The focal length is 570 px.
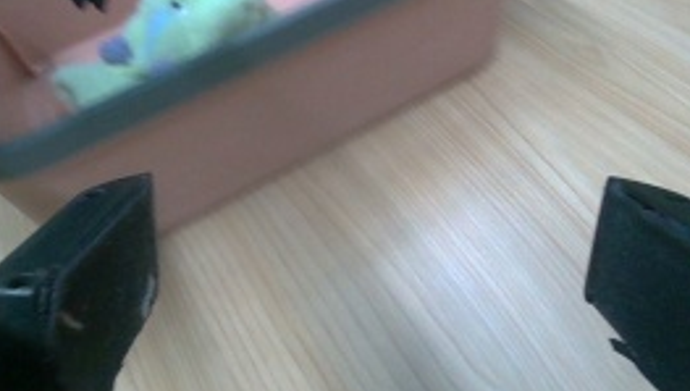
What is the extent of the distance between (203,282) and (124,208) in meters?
0.172

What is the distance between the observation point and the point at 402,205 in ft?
0.850

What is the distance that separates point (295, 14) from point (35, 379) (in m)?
0.169

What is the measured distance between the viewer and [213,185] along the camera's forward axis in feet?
0.836

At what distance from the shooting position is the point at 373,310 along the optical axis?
0.230 m

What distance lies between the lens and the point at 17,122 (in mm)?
300

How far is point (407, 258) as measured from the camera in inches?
9.57

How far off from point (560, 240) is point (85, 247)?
0.209 m

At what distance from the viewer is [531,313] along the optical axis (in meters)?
0.223

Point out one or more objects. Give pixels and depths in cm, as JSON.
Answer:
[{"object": "pale green knitted glove", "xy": [169, 17], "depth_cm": 28.6}]

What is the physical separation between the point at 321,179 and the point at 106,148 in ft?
0.336

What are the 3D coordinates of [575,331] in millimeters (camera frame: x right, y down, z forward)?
(85, 51, 217)

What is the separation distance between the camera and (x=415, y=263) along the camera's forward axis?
0.241 metres

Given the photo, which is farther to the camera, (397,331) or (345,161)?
(345,161)

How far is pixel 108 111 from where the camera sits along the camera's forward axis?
19.4 centimetres

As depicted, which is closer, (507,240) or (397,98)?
(507,240)

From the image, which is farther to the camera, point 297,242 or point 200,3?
point 200,3

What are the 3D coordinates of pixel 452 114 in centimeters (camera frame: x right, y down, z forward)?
(5.4, -4.1, 28.9)
